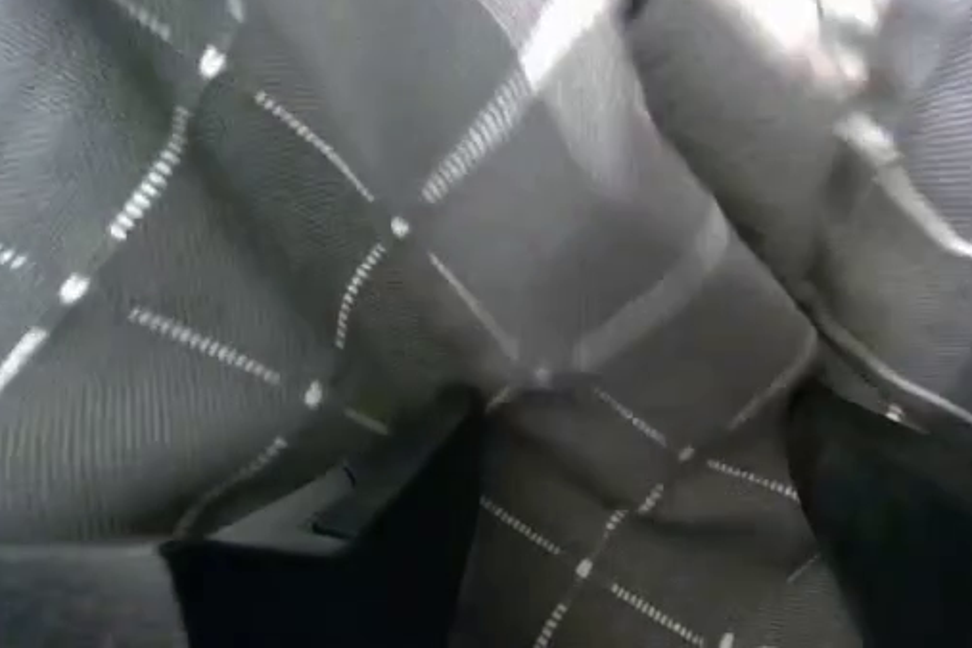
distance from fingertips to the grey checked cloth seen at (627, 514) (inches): 0.7
